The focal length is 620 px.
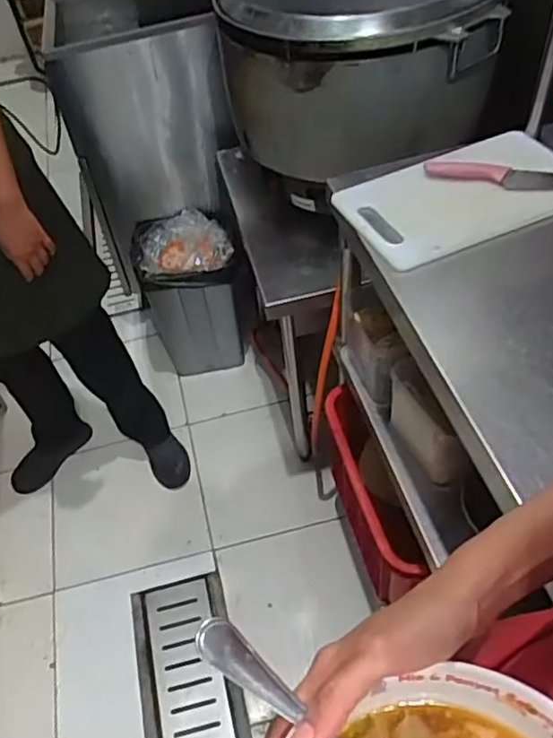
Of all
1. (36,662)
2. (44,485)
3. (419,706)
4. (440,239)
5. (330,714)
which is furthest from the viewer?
(44,485)

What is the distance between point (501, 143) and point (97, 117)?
1.224 m

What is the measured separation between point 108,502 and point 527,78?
1.353 metres

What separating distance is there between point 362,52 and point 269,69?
155mm

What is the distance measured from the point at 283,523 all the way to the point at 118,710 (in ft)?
1.889

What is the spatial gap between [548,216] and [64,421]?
51.08 inches

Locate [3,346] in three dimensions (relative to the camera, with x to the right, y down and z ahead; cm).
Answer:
(-61.4, -5.0, 136.0)

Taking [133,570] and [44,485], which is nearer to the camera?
[133,570]

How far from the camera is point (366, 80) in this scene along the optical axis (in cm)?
107.8

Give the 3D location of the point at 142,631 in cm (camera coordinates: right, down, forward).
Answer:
(-31.3, 61.4, 141.0)

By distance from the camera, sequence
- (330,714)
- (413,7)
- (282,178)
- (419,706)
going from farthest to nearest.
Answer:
(282,178) > (413,7) > (419,706) > (330,714)

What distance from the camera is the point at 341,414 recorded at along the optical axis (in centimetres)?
131.7

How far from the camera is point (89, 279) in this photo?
4.275 ft

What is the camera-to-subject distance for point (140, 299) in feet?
6.995

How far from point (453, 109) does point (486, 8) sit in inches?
6.23

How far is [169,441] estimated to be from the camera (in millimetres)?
1701

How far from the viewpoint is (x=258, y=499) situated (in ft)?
5.397

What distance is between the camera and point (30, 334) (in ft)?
4.449

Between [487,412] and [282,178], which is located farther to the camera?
[282,178]

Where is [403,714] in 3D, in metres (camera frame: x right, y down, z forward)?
(0.065, 0.179, 0.320)

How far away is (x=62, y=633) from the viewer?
1.418 m

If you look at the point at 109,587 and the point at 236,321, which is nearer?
the point at 109,587

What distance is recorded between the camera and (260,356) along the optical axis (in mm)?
1785
